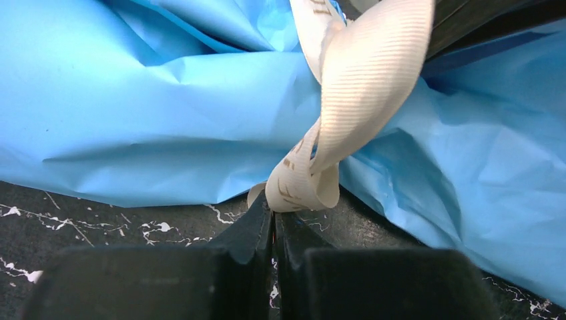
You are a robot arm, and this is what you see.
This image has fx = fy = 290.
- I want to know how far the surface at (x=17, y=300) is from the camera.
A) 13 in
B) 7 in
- B
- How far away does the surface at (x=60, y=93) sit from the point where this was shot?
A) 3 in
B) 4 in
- B
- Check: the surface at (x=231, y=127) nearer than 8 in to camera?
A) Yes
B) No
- A
